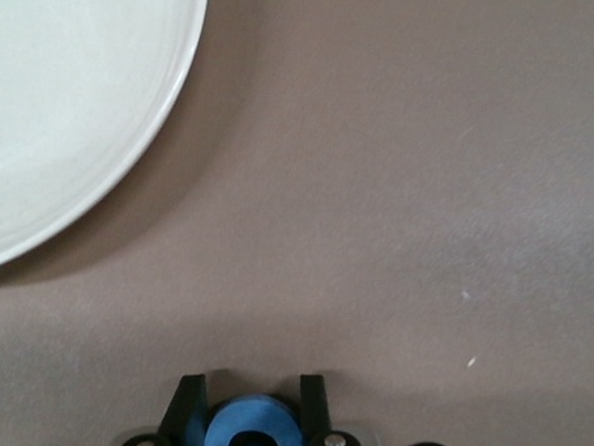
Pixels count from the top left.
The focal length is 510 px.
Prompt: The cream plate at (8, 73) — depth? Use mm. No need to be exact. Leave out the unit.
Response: 177

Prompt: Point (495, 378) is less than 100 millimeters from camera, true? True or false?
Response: False

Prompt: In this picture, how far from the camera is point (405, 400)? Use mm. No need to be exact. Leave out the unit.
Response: 160

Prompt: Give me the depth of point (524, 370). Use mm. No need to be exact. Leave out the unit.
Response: 160

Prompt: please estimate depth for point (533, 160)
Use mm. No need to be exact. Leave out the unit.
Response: 171

